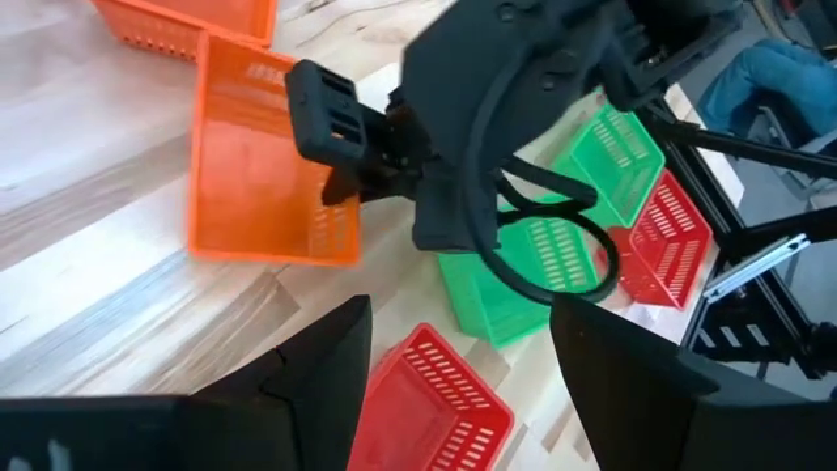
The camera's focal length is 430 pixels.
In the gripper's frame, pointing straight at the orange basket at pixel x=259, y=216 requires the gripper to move down.
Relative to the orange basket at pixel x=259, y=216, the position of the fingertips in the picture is lower.
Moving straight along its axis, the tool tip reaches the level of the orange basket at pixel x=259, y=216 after 21.7 cm.
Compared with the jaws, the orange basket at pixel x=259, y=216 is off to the left.
